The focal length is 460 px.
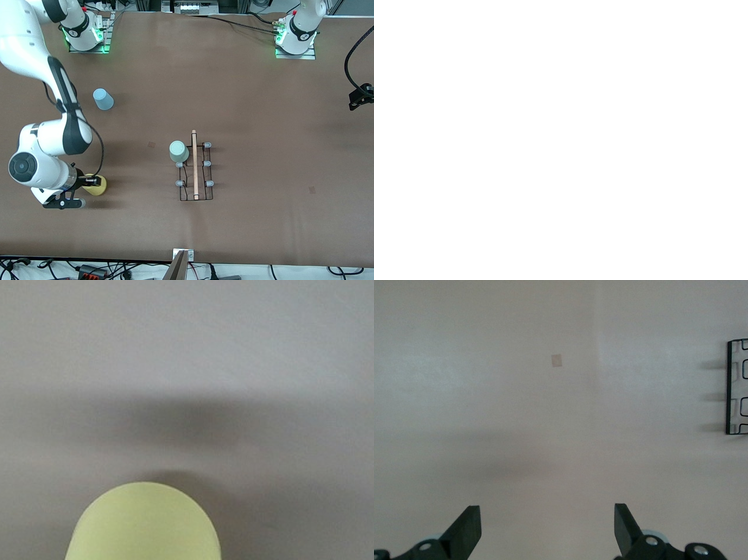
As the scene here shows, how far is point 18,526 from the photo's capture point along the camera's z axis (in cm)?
28.0

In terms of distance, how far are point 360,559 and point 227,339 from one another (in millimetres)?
152

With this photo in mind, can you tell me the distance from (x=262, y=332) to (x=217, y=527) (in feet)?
0.382

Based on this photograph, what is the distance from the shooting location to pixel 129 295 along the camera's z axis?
0.879 feet

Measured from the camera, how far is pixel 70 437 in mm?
275

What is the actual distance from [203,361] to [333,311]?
0.251 ft

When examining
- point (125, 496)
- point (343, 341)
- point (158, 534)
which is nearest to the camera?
point (158, 534)

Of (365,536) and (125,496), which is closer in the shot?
(125,496)

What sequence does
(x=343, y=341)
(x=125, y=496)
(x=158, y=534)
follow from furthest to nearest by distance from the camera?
(x=343, y=341) > (x=125, y=496) > (x=158, y=534)

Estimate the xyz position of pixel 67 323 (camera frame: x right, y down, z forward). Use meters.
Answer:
(-0.070, -0.056, 0.271)

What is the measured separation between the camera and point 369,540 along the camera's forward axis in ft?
0.888

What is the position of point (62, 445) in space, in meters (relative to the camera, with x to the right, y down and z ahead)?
(-0.076, 0.016, 0.275)

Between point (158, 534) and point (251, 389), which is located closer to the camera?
point (158, 534)

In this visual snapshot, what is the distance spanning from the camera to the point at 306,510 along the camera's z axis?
0.271 m

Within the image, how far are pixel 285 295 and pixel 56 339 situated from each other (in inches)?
5.26

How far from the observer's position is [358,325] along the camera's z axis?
26.4 cm

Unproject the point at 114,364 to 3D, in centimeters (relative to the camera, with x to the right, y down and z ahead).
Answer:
(-4.3, -3.2, 27.1)

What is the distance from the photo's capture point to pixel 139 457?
0.897 ft

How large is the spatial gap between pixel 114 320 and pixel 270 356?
0.301ft

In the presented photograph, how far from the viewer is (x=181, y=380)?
27.0 cm

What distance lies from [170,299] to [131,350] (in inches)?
1.43

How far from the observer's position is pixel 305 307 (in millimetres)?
264
